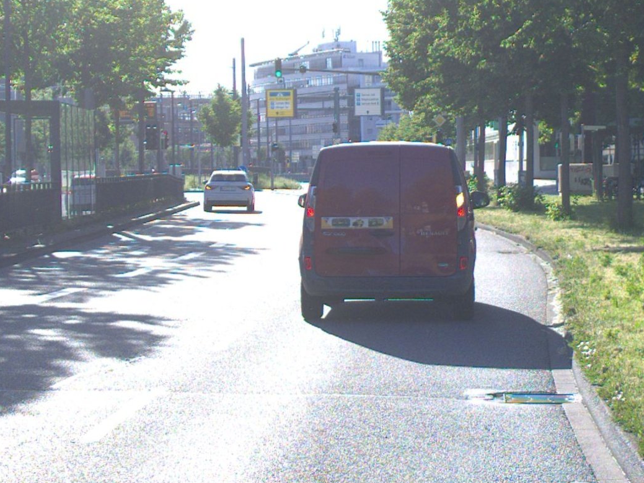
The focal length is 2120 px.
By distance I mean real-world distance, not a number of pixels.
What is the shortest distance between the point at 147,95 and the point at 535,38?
15989mm

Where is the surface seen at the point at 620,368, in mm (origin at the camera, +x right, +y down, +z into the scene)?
(2050, 865, 14552)

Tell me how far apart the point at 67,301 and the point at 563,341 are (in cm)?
734

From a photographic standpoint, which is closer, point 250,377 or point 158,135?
point 250,377

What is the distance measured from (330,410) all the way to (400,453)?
2015 millimetres

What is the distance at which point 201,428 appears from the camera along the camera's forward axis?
12.9 meters

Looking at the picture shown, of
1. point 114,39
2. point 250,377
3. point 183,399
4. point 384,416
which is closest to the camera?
point 384,416

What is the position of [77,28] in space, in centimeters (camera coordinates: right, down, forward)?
(-522, -450, 4526)

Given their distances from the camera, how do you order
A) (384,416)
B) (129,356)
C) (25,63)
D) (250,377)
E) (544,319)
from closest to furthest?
(384,416)
(250,377)
(129,356)
(544,319)
(25,63)

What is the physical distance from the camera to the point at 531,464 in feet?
38.2

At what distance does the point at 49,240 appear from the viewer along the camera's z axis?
39.5m

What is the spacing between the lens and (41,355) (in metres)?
17.5

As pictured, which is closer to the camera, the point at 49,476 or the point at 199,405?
the point at 49,476

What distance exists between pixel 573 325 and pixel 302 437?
8774 mm

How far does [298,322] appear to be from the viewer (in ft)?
71.3

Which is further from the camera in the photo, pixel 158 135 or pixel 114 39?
pixel 158 135

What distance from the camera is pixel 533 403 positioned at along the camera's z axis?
14868 millimetres

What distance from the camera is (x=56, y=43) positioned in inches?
1774

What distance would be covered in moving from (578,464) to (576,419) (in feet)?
7.45

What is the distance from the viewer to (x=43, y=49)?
4453cm

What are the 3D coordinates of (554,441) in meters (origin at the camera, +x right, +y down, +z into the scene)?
(1.38, 1.18, 12.63)

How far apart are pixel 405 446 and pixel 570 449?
3.26 ft

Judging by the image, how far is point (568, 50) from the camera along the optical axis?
45606mm
